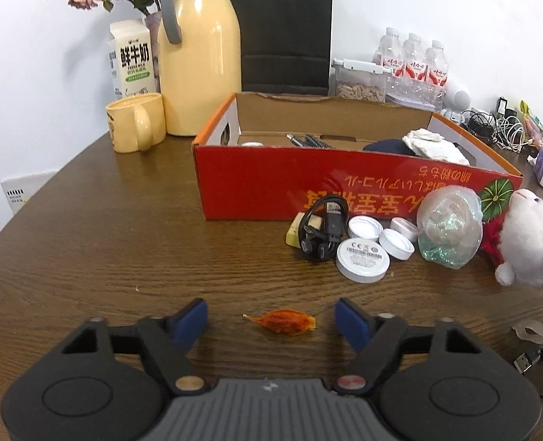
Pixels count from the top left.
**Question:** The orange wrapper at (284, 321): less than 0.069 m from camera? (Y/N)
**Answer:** N

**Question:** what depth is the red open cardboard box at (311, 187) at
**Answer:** roughly 217 mm

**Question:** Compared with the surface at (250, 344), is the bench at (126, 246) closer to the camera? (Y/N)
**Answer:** N

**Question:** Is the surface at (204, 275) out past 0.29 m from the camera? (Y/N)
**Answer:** N

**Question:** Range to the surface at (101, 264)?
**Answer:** roughly 196 mm

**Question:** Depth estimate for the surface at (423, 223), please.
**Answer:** roughly 193 mm

